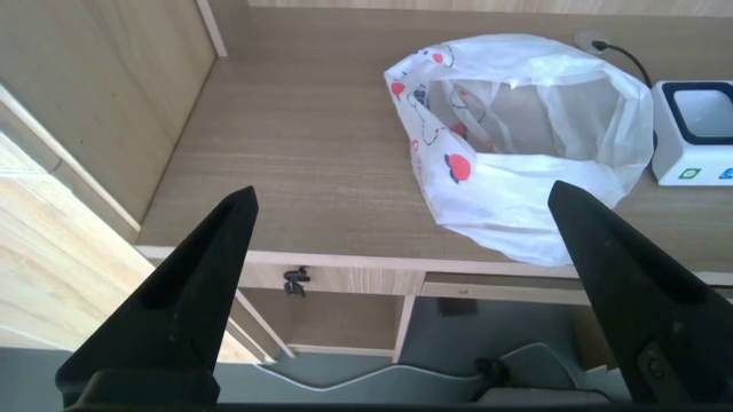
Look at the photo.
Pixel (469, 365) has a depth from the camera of 101 cm.
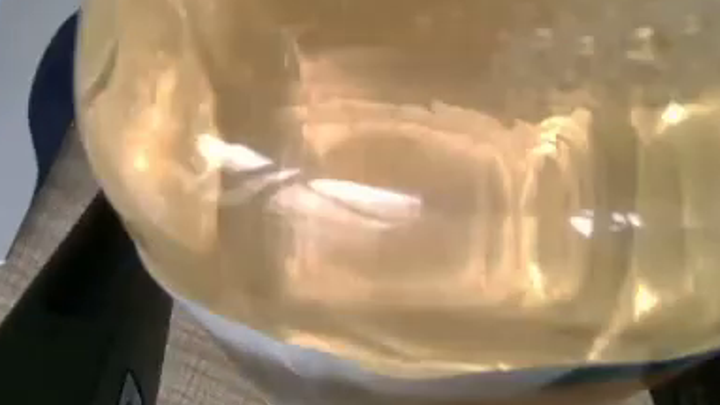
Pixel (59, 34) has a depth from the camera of 14 cm.
